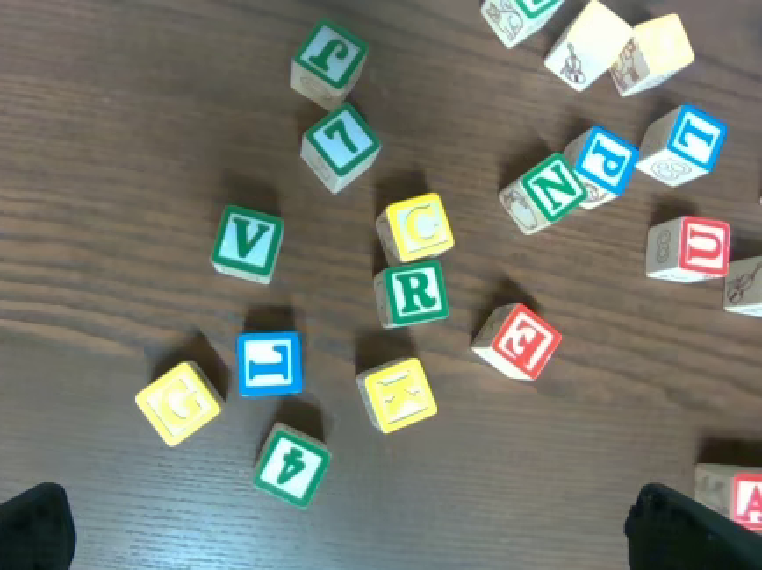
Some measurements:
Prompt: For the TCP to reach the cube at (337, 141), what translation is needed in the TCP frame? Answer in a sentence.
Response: The move is 0.4 cm left, 2.5 cm up and 22.8 cm forward.

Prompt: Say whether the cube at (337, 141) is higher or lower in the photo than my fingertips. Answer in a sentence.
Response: The cube at (337, 141) is higher in the photo.

